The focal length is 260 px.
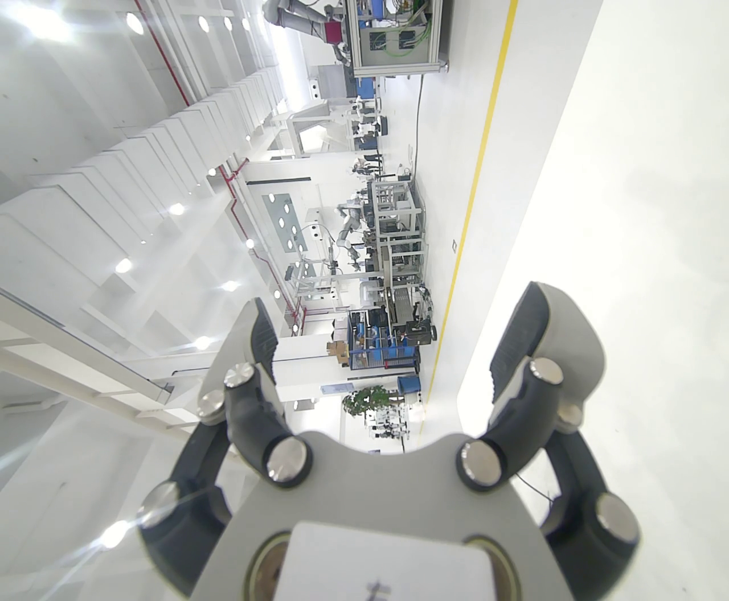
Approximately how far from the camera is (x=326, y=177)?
5940mm

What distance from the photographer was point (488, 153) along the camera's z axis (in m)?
1.863

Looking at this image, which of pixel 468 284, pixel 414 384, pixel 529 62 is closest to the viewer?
pixel 529 62

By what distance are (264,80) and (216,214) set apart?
298.8 cm

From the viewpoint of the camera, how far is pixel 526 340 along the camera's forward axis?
0.284 feet

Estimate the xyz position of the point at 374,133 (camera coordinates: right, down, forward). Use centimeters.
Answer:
(-28.1, -346.2, 592.5)

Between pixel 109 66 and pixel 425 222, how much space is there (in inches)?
178.19

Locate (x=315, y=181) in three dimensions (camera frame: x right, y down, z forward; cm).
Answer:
(-169.1, -235.4, 600.1)

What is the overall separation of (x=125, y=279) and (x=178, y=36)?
3.562 meters

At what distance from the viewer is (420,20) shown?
2235 millimetres

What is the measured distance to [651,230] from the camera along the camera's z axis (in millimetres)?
207

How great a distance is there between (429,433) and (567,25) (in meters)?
5.840

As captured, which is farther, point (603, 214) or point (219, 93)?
point (219, 93)

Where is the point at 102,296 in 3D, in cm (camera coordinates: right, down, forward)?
(-399.6, 21.6, 357.1)

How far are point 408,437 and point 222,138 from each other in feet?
23.949

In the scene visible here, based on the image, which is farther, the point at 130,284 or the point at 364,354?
the point at 364,354

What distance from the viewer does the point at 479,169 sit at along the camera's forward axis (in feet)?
6.710

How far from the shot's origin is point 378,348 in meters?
5.465

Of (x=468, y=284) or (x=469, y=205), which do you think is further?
(x=468, y=284)

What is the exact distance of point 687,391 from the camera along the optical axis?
19.0 cm

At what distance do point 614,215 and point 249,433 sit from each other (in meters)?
0.319

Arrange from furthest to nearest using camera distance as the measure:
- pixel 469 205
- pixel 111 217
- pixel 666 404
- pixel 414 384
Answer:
pixel 414 384, pixel 111 217, pixel 469 205, pixel 666 404

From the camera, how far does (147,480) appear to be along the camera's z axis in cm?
409.0
